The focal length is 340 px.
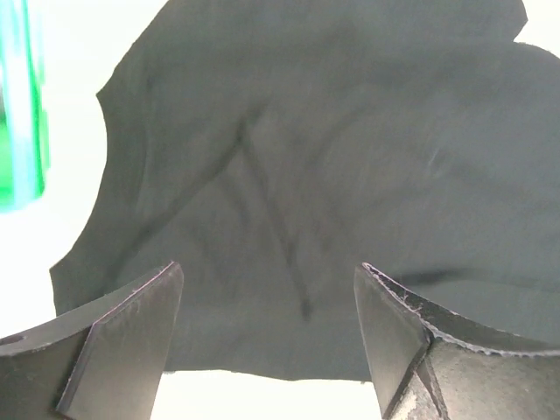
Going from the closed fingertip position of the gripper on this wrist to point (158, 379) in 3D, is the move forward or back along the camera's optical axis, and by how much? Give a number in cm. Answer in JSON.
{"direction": "back", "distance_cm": 3.0}

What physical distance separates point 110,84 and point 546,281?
46.3cm

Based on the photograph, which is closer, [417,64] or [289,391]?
[417,64]

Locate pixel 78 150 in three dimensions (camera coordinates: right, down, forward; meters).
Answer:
(-0.140, -0.042, 0.227)

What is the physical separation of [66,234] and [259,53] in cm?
18.7

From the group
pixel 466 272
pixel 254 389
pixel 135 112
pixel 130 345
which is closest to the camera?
pixel 130 345

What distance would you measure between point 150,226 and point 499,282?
34.8 cm

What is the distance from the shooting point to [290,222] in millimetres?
280

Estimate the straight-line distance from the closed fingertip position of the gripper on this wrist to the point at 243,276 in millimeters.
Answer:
135

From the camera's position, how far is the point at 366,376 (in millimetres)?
334

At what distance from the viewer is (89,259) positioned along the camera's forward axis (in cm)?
24.4

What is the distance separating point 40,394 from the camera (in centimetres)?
6.1

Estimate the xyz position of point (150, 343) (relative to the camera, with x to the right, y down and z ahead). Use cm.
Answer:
(-4.4, 4.3, 11.1)

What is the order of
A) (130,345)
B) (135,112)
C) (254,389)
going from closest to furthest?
(130,345) → (135,112) → (254,389)

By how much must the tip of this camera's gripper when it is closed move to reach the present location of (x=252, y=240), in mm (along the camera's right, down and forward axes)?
(-18, -3, 126)

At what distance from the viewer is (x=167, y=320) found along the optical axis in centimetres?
12.7

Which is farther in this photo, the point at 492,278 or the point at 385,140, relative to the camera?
the point at 492,278

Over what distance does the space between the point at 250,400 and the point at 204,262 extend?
0.139 m

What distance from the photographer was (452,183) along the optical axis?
31.5 centimetres

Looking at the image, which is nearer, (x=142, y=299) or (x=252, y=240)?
(x=142, y=299)

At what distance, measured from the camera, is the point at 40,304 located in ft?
0.791

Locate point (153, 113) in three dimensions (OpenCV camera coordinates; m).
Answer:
(-0.092, -0.069, 0.235)

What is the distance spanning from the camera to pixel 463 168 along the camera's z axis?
0.315 metres

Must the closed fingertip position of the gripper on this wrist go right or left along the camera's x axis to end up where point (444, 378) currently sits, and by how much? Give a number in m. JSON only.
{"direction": "right", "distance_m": 0.039}

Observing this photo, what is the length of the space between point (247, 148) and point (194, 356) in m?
0.176

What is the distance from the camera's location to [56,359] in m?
0.065

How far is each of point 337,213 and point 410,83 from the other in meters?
0.124
